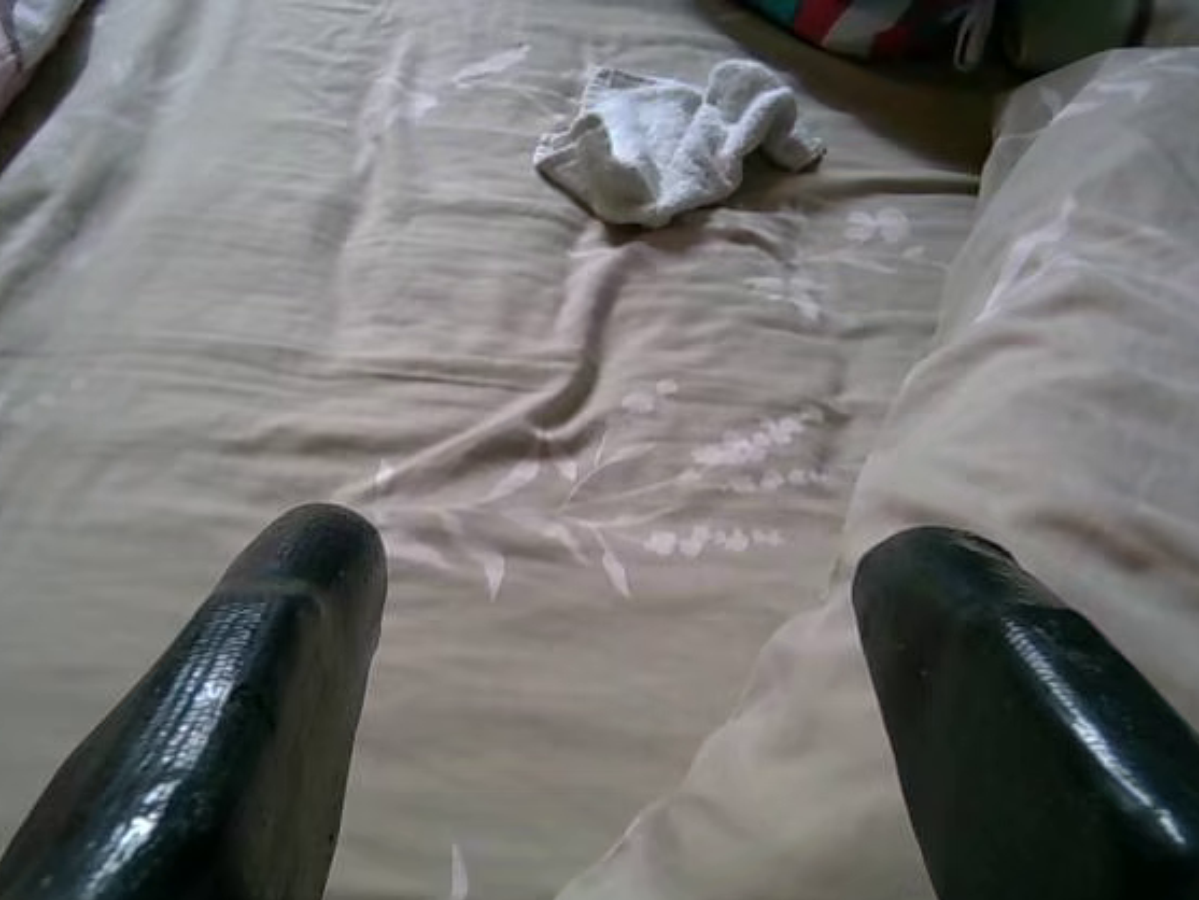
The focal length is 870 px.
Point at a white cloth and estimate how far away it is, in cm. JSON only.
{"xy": [672, 143], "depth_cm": 56.3}
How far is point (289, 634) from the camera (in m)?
0.071
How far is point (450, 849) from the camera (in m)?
0.313
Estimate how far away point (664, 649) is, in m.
0.371
